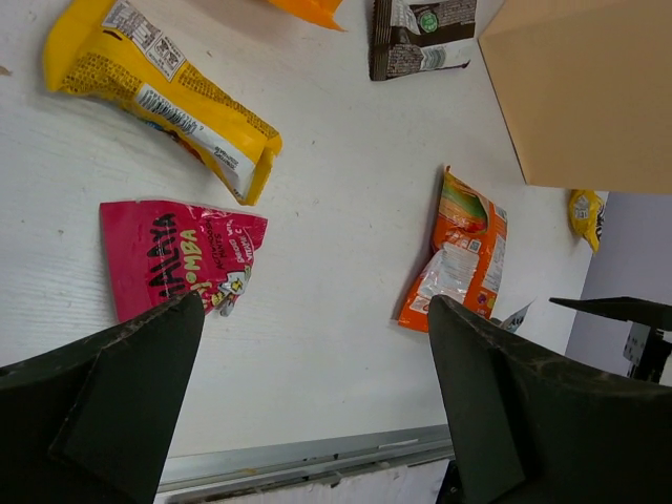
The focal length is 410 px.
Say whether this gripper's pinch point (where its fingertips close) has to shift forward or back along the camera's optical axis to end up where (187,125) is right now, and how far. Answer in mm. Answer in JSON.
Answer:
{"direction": "forward", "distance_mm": 63}

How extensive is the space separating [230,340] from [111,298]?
3.46 inches

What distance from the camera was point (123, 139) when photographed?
0.23 meters

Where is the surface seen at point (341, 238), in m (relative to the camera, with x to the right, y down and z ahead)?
(0.012, -0.014, 0.348)

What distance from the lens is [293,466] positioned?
1.202ft

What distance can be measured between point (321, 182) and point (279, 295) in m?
0.09

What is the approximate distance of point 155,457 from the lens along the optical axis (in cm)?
11.2

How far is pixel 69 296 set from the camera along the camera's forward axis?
22.7 cm

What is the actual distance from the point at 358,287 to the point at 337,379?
87 millimetres

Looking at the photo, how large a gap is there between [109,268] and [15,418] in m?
0.18

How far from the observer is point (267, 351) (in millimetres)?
320

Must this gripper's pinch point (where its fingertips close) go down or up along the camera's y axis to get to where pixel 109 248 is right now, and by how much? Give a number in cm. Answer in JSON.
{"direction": "up", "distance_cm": 2.1}

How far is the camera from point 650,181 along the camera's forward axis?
0.43 meters

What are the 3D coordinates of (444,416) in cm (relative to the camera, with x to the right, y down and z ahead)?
(14.6, 20.0, 51.2)

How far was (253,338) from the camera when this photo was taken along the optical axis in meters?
0.31

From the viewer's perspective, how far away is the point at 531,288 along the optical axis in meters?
0.60

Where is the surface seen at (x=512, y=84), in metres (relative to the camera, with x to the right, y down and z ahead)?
(0.189, -0.175, 0.418)

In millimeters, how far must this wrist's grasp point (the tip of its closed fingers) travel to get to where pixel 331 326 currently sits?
214

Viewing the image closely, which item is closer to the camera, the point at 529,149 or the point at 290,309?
the point at 290,309

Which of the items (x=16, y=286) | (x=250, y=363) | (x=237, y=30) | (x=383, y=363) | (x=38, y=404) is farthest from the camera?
(x=383, y=363)

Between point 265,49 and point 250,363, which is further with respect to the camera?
point 250,363

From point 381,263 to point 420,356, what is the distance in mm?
134

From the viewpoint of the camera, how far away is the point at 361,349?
39.0 cm

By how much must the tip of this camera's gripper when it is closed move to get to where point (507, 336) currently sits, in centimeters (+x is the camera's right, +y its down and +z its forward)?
(4.9, 0.3, -5.0)

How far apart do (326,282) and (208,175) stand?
13.3 centimetres

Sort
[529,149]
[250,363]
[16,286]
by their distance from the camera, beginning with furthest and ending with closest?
[529,149], [250,363], [16,286]

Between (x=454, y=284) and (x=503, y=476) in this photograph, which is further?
(x=454, y=284)
